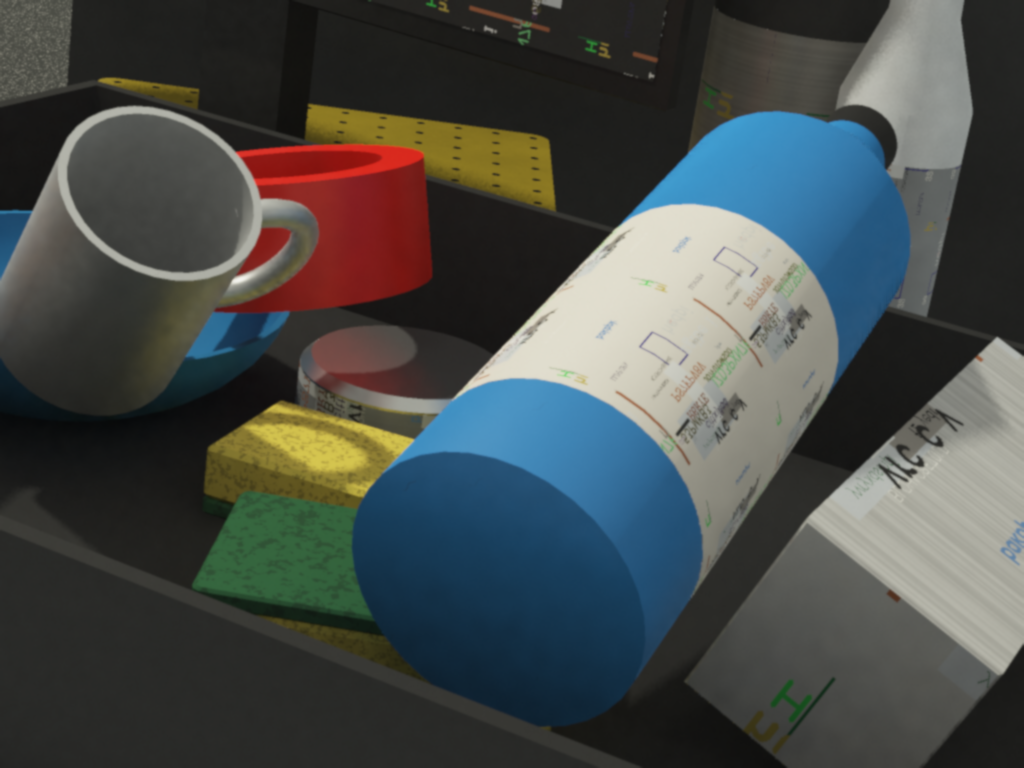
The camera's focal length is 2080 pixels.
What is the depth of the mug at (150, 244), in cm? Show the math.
Real size ≈ 11.1 cm
Edge pixels: (31, 391), (230, 147)
Size in the image = sqrt((230 - 31)^2 + (391 - 147)^2) = 315 px
Distance = focal length * real size / size in the image = 2080 * 11.1 / 315 = 73.3 cm
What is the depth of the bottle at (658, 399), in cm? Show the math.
Real size ≈ 8.5 cm
Edge pixels: (534, 315), (772, 477)
Size in the image = sqrt((772 - 534)^2 + (477 - 315)^2) = 288 px
Distance = focal length * real size / size in the image = 2080 * 8.5 / 288 = 61.4 cm
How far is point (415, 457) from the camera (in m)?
0.545
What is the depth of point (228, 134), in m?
0.969
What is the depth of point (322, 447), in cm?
74.9
